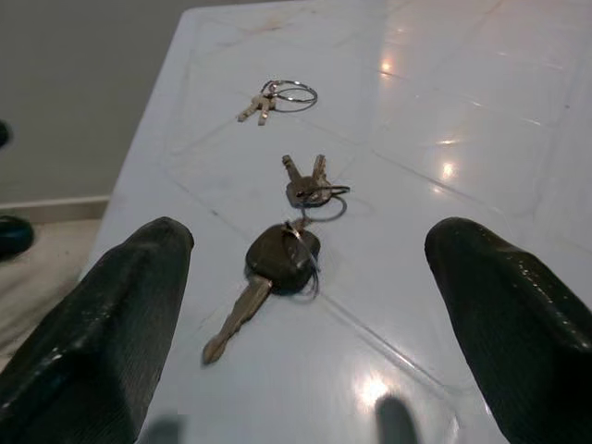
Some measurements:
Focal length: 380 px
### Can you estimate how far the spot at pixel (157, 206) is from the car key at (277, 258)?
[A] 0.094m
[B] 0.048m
A

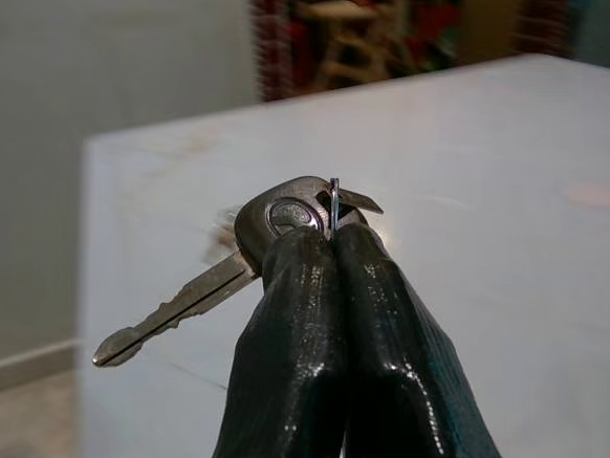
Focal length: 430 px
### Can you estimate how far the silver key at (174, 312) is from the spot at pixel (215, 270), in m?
0.015m

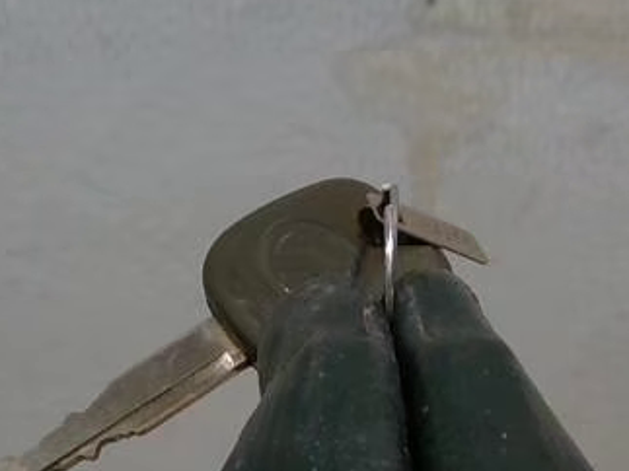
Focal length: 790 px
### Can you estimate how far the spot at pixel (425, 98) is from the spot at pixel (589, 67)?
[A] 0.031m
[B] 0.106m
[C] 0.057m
C

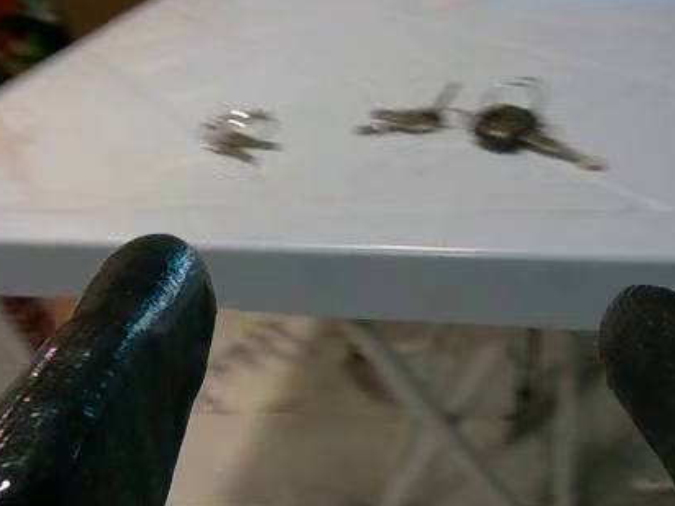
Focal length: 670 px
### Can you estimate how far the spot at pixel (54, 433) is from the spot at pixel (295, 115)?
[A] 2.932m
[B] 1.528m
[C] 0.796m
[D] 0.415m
D

